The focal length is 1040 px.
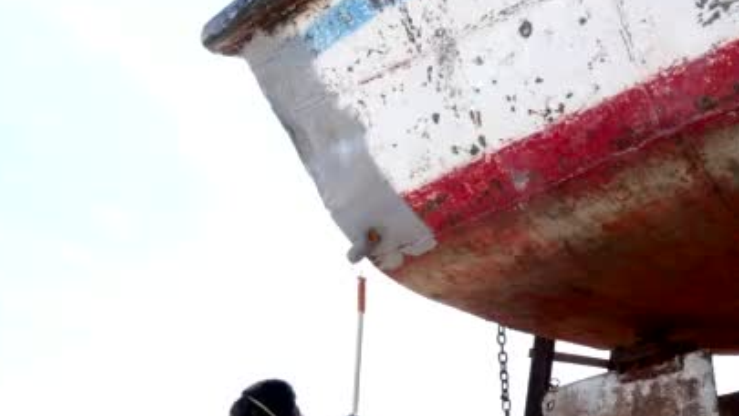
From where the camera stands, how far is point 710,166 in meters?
2.30

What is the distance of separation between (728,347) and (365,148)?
4.71ft

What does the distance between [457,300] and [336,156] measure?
545 millimetres

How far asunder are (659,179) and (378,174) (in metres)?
0.80

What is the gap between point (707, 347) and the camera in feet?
10.5

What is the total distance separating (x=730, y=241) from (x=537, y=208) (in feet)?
1.56

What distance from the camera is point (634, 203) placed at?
245cm

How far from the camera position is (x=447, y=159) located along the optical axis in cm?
269

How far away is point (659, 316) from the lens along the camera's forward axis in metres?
2.87

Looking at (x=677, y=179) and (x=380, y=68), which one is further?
(x=380, y=68)

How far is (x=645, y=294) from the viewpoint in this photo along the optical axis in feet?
9.10

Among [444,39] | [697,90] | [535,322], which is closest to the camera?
[697,90]

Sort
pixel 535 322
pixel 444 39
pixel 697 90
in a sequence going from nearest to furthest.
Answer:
1. pixel 697 90
2. pixel 444 39
3. pixel 535 322

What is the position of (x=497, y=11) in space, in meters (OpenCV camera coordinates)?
(0.31, -0.48, 2.54)

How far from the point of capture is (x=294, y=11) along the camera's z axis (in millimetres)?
2972

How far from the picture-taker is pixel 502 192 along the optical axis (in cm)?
263

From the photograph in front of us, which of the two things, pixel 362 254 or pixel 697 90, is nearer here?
pixel 697 90

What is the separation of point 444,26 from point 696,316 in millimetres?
1090

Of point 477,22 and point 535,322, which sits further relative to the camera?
point 535,322

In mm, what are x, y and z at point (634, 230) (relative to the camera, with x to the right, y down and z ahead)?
(646, 55, 2515)

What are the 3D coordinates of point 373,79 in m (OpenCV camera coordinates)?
(0.01, -0.34, 2.81)

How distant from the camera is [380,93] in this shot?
2.80 metres

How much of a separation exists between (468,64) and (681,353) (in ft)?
3.17
